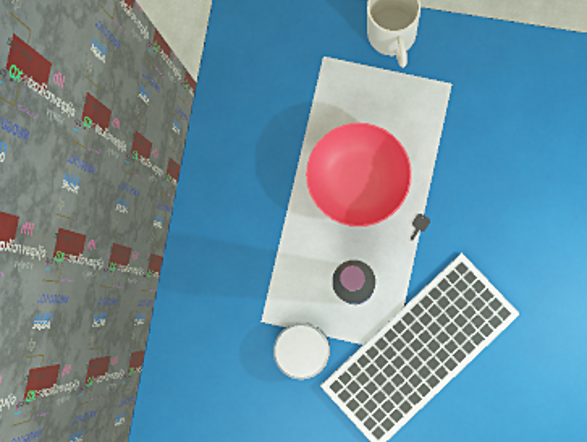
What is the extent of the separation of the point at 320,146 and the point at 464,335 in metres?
0.37

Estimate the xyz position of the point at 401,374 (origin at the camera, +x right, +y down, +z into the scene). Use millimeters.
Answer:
(167, 236, 996)

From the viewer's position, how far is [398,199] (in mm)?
1018

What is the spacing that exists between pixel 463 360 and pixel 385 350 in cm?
12.0

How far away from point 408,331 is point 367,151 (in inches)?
11.44

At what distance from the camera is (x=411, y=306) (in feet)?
3.31

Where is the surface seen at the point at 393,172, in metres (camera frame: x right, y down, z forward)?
(0.160, -0.076, 1.042)

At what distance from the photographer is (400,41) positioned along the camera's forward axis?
100.4 centimetres

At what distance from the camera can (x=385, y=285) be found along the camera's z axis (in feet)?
3.38

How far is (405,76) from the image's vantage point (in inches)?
42.31

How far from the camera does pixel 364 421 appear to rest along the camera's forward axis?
990 millimetres

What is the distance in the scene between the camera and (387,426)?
985 millimetres

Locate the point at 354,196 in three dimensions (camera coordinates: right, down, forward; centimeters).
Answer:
(9.9, -3.8, 105.2)

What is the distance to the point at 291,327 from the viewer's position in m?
1.00

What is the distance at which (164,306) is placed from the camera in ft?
3.50
